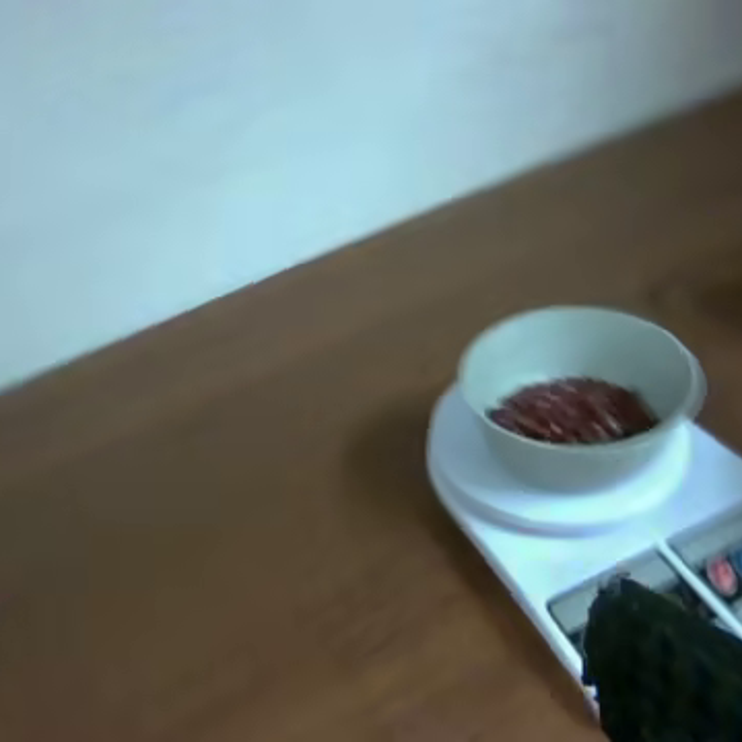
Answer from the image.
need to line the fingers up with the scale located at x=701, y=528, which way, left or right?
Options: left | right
right
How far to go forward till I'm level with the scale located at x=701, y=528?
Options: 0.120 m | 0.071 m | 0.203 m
0.203 m
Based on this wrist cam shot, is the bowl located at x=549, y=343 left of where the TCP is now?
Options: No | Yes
No
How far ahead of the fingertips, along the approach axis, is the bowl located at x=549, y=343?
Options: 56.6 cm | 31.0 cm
31.0 cm
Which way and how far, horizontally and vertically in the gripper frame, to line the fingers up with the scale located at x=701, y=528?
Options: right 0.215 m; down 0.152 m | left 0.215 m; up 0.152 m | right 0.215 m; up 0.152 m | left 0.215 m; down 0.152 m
right 0.215 m; down 0.152 m
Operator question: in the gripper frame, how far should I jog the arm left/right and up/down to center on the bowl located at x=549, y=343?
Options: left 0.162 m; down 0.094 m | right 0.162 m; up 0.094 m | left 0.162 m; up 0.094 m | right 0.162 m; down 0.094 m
right 0.162 m; down 0.094 m
